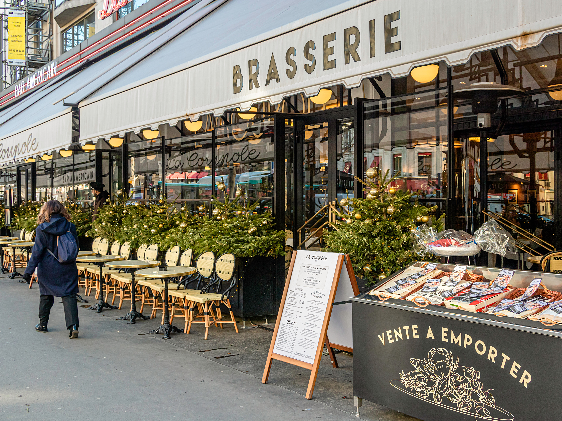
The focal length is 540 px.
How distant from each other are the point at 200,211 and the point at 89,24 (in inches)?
583

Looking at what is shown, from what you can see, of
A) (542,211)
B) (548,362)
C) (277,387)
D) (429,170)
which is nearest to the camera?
(548,362)

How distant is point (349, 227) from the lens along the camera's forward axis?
235 inches

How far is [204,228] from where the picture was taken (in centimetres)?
834

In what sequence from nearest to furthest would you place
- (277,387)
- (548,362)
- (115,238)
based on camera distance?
(548,362) → (277,387) → (115,238)

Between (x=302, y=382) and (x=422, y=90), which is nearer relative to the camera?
(x=302, y=382)

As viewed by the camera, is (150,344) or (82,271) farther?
(82,271)

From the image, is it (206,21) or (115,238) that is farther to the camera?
(115,238)

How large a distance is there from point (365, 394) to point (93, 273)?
7451mm

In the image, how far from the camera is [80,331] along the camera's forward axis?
24.5ft

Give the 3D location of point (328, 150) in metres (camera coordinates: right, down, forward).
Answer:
(0.69, -0.86, 7.77)

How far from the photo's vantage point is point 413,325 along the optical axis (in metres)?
3.96

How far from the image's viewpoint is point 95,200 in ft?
41.8

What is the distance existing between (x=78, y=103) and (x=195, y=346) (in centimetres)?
442

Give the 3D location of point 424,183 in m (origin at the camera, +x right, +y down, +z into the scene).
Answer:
(1.77, -0.33, 6.69)

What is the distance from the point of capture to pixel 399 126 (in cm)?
694

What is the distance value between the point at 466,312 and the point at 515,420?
28.1 inches

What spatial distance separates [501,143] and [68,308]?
683 centimetres

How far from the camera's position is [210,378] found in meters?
5.39

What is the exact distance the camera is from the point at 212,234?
8.17 meters

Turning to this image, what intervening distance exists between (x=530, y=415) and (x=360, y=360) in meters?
1.37

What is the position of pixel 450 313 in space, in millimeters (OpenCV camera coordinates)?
(1165, 712, 3726)

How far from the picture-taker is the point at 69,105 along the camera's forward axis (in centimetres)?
861
